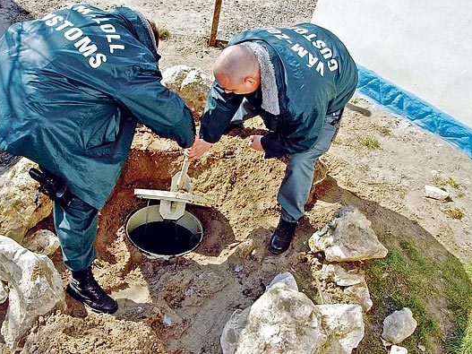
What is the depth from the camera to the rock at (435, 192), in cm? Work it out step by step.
Edge pixels: (424, 190), (450, 196)
Physical span across the view ≈ 22.8 cm
Apparent span = √((450 - 424)² + (196 - 190)²) = 27 px
Focal length ≈ 510 px
Depth = focal length · physical span / apparent span = 510 · 22.8 / 27 = 430.7 cm
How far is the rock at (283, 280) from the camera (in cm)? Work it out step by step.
Edge pixels: (266, 286), (298, 287)
Physical span across the view ≈ 19.9 cm
Apparent span = √((298 - 266)² + (287 - 286)²) = 32 px
Depth = focal length · physical span / apparent span = 510 · 19.9 / 32 = 317.2 cm
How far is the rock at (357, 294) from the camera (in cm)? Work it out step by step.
Edge pixels: (355, 284), (365, 312)
Physical span across the view ≈ 18.4 cm
Apparent span = √((365 - 355)² + (312 - 284)²) = 30 px
Depth = focal length · physical span / apparent span = 510 · 18.4 / 30 = 312.8 cm
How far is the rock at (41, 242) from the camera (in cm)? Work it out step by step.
Edge pixels: (23, 243), (60, 243)
Physical span across the view ≈ 24.2 cm
Apparent span = 60 - 23 = 37 px
Depth = focal length · physical span / apparent span = 510 · 24.2 / 37 = 333.6 cm
